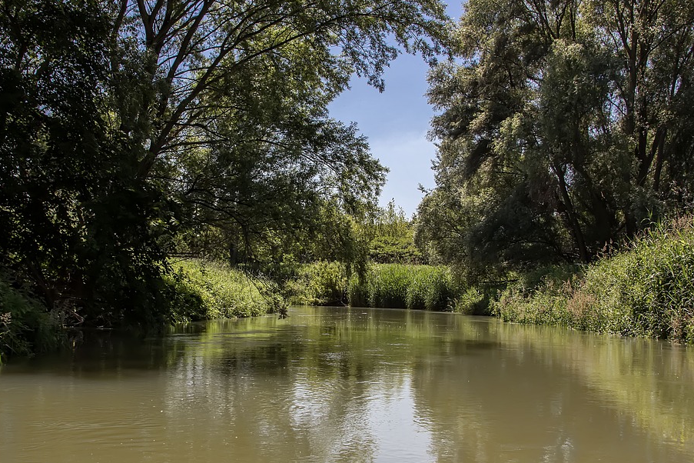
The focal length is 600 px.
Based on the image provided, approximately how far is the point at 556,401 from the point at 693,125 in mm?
20203

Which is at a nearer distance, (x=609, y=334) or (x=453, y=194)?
(x=609, y=334)

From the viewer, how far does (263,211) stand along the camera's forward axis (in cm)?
1702

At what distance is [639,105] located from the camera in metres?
24.1

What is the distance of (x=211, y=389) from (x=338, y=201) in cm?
1197

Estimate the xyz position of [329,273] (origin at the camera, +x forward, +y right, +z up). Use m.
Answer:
(35.99, -1.10, -2.49)

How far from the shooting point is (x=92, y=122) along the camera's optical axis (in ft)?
38.8

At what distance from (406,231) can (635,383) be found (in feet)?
162

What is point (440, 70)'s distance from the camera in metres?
27.8

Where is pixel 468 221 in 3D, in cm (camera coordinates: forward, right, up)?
(2928, 575, 51)

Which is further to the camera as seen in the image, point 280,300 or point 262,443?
point 280,300

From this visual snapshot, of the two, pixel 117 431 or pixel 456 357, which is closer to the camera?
pixel 117 431

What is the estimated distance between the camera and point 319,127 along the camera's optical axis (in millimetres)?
17762

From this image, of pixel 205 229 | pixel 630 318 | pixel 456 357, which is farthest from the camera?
pixel 205 229

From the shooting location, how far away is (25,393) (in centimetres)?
637

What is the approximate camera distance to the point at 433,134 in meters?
28.5

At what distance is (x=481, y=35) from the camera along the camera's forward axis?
88.4 feet

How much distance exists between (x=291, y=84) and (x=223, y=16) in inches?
114

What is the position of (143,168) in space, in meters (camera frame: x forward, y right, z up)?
(14.41, -4.99, 1.55)

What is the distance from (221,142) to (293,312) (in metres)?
13.6

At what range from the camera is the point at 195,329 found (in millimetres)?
16768

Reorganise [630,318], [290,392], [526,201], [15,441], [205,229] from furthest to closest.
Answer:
[526,201]
[205,229]
[630,318]
[290,392]
[15,441]

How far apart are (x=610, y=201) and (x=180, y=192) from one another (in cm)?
1740
